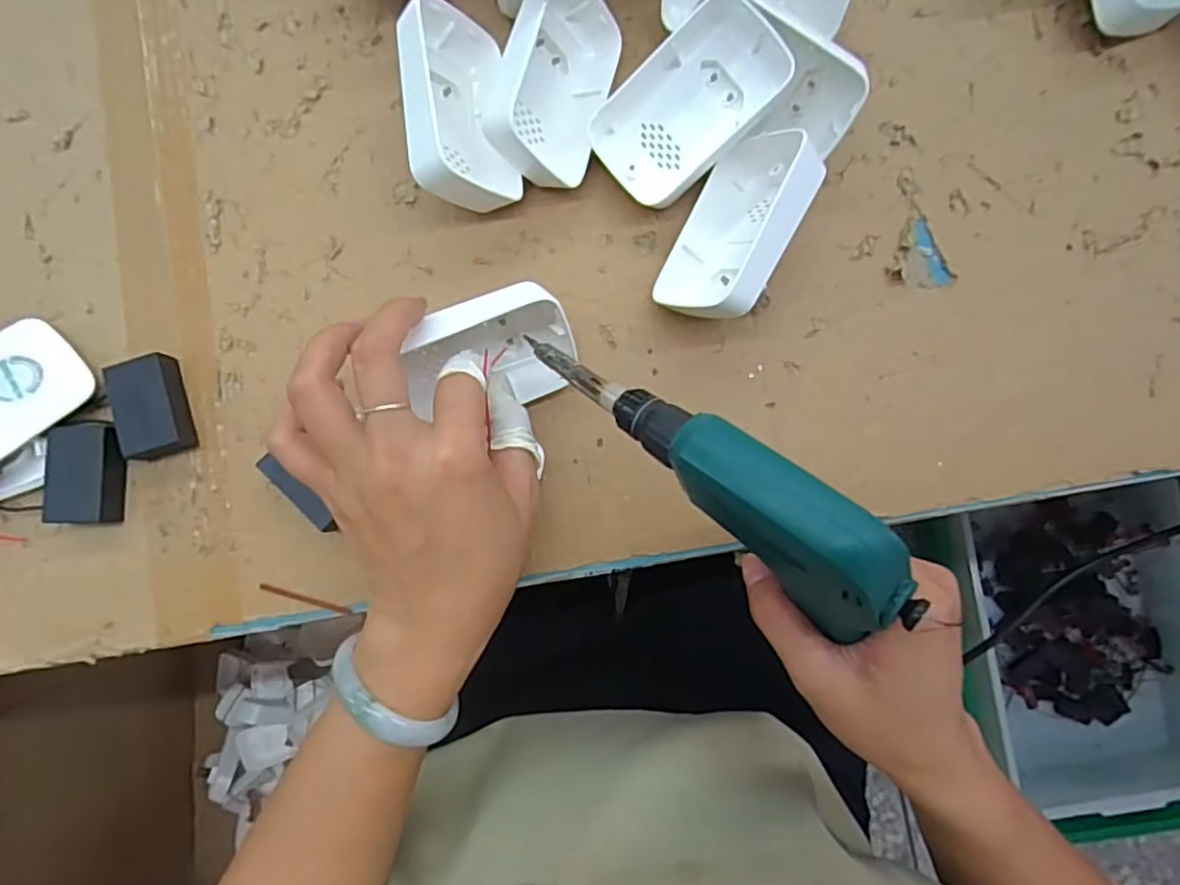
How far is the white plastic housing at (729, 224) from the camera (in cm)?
32.2
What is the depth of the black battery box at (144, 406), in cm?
32.7
